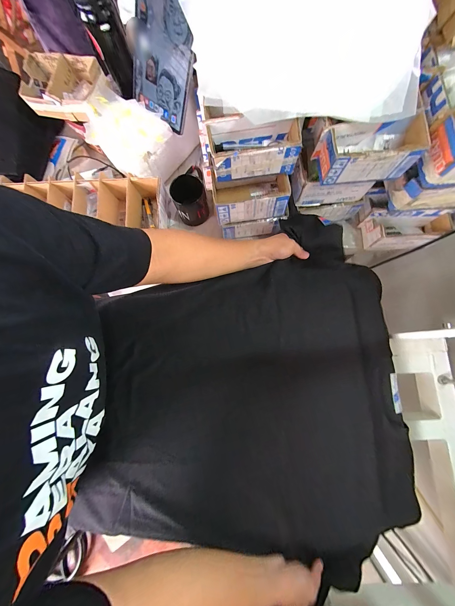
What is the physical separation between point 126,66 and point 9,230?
29.31 inches

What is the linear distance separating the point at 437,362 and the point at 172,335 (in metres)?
0.58

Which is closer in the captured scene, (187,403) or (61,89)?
(187,403)

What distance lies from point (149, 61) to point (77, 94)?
21.3 centimetres

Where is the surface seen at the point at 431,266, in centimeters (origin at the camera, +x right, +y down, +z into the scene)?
(57.3, -10.1, 63.5)

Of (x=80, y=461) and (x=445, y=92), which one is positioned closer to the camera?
(x=80, y=461)

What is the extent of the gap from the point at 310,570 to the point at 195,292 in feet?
1.68

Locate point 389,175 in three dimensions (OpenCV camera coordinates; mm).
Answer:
(303, -238, 422)

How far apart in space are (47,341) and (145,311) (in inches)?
8.29

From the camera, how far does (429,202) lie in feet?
1.52

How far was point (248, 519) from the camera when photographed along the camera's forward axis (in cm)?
37.0

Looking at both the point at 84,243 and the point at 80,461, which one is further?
the point at 80,461

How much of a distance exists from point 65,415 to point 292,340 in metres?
0.36

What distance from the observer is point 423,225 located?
554 mm

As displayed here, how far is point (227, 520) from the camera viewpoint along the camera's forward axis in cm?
36.7

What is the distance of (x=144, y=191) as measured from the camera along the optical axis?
0.60 m

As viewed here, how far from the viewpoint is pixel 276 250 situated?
0.46m

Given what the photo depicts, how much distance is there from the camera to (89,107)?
0.53 m

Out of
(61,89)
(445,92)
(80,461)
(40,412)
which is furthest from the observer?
(61,89)

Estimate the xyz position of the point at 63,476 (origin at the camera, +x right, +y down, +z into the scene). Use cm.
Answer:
(-19.6, 20.9, 27.1)

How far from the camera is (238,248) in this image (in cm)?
42.6

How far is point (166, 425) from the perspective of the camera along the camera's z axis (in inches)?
16.07

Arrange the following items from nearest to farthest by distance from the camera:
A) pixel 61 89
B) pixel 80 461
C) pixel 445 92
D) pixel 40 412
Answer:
pixel 40 412
pixel 80 461
pixel 445 92
pixel 61 89
